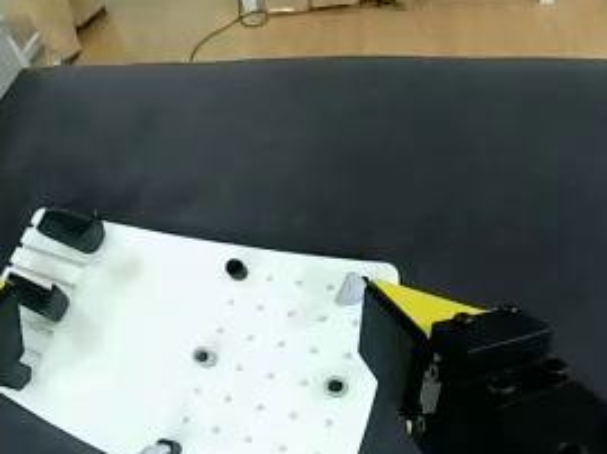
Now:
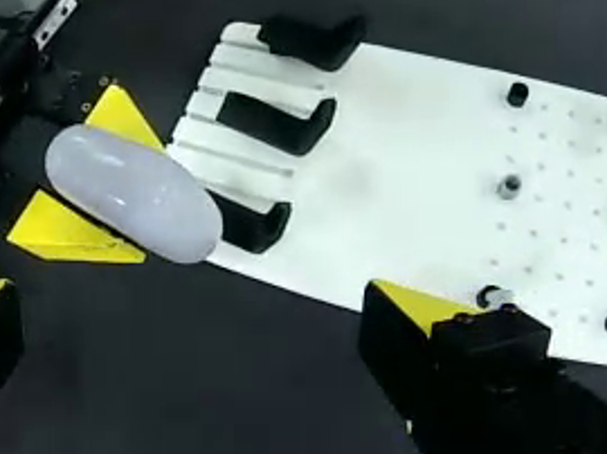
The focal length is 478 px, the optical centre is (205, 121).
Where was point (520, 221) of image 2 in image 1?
[216, 387]
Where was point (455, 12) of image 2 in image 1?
[215, 184]
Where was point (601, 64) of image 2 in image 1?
[359, 218]
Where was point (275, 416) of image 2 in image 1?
out of view
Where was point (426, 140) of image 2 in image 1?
[150, 312]
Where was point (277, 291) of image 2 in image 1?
[36, 419]
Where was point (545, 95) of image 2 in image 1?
[274, 266]
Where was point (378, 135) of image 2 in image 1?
[115, 308]
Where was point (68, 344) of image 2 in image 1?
out of view
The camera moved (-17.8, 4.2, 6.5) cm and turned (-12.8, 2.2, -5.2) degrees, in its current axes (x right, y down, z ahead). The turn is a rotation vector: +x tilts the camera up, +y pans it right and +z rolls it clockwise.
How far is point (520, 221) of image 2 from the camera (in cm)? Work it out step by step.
Match in image 1: (216, 387)
Lens distortion: too large to triangulate
Estimated depth ≈ 20.5 cm
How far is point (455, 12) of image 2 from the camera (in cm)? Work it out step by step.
Match in image 1: (215, 184)
Lens distortion: too large to triangulate
Estimated depth ≈ 28.9 cm
